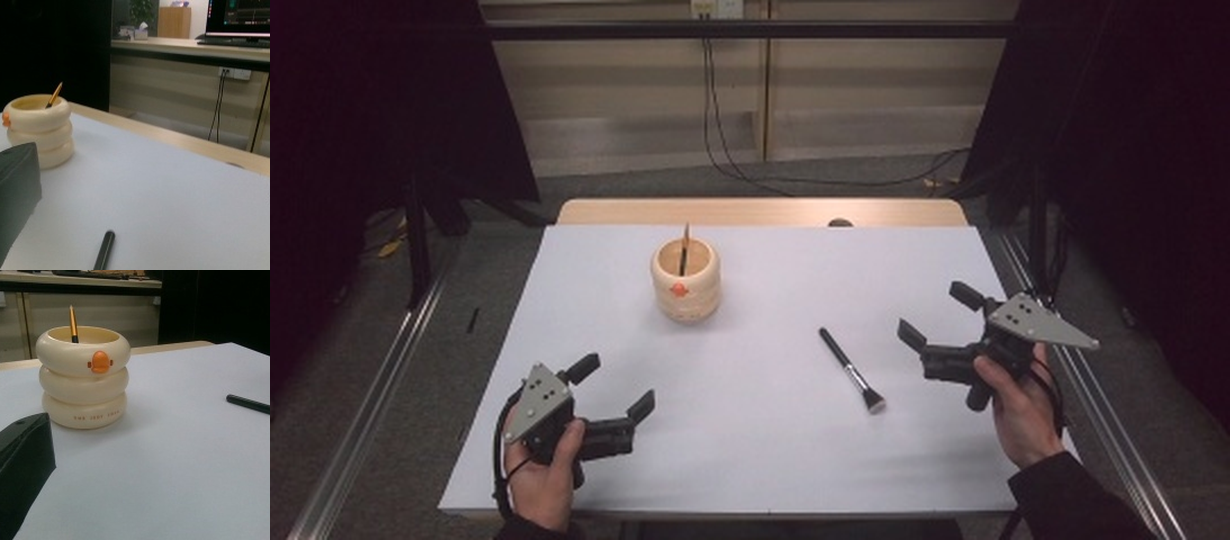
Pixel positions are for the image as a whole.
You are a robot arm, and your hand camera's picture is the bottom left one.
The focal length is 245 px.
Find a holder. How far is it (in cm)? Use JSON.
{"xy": [82, 376], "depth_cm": 24.5}
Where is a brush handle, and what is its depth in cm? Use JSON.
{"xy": [258, 405], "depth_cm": 36.2}
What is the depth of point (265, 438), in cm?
30.4
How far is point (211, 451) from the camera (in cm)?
27.0
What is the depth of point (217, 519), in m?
0.196
